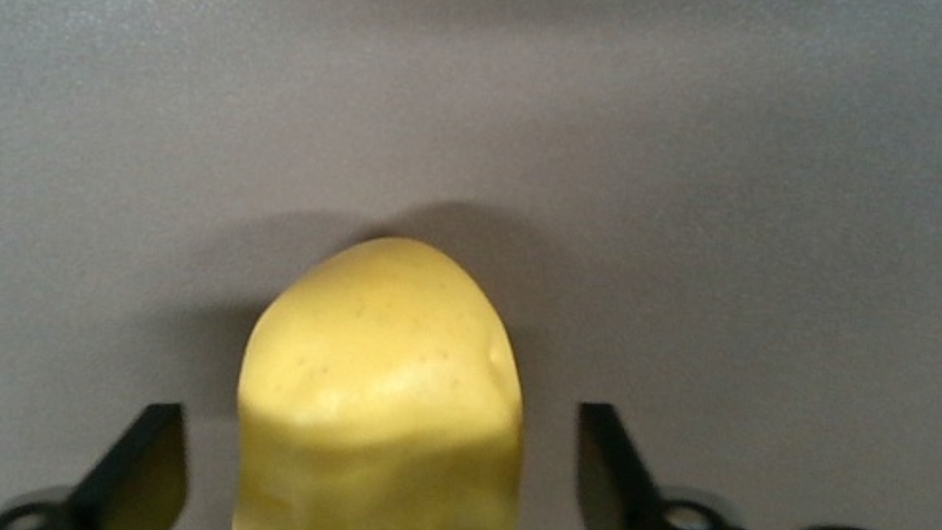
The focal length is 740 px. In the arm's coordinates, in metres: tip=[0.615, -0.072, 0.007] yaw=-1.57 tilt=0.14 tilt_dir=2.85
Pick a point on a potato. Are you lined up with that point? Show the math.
Potato: at (380, 448)
Where the gripper would land: (382, 458)
Error right in the picture ≈ 0.004 m
Error up in the picture ≈ 0.025 m
Picture right, in the arm's axes = (cos(yaw), sin(yaw)) = (cos(-1.57), sin(-1.57)) = (0.001, -1.000)
Picture up, in the arm's axes = (-sin(yaw), cos(yaw)) = (1.000, 0.001)
Move = error right × picture right + error up × picture up = 0.004 × (0.001, -1.000) + 0.025 × (1.000, 0.001) = (0.025, -0.004) m
New position = tip + move = (0.615, -0.072) + (0.025, -0.004) = (0.640, -0.076) m
Distance to move = √(0.025² + (-0.004)²) = 0.025 m
Lined up (within 0.02 m)? 0.025 ≥ 0.02, so no
